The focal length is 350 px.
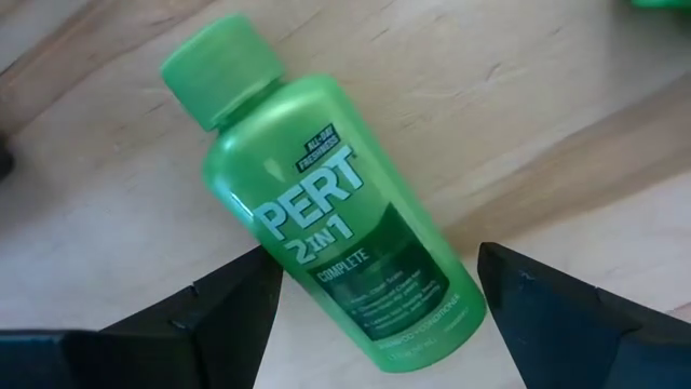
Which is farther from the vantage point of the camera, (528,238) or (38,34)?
(528,238)

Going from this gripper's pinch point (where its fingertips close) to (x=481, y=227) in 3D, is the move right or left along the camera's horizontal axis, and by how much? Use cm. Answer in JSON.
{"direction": "right", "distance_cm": 3.1}

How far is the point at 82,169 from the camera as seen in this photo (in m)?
0.094

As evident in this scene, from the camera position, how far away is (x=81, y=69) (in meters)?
0.084

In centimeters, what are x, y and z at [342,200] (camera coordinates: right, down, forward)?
(-0.1, 0.1, 7.4)

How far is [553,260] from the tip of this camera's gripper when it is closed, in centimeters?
5.7

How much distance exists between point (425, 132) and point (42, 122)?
3.93 inches

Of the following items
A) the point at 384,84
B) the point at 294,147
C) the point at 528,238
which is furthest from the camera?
the point at 528,238

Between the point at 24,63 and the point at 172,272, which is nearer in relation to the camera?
the point at 24,63

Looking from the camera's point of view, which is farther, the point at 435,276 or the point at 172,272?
the point at 172,272

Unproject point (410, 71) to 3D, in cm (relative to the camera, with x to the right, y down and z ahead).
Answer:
(1.6, -3.2, 8.8)

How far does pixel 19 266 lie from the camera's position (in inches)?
4.15

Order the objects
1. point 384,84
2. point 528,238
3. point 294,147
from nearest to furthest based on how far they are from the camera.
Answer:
point 294,147 < point 384,84 < point 528,238

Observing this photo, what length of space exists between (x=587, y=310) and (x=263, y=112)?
7.0 centimetres

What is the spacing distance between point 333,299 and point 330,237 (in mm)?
18

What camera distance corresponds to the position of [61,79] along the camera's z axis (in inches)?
3.35

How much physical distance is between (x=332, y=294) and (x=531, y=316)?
0.148 ft

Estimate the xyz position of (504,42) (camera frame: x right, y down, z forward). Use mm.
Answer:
(39, -39, 86)

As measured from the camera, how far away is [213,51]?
66 millimetres

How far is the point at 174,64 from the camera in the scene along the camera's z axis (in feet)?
0.224

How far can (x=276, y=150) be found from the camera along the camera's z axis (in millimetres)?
69

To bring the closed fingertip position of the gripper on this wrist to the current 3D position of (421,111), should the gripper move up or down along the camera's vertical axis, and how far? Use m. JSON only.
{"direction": "up", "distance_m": 0.042}

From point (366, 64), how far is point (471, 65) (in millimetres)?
27

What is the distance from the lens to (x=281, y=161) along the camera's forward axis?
0.070 meters

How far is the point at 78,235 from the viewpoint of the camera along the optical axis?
0.102m

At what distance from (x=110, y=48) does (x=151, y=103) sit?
0.015 metres

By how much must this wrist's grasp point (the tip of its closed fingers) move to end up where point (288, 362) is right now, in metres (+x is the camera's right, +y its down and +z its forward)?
(-0.031, 0.040, 0.016)
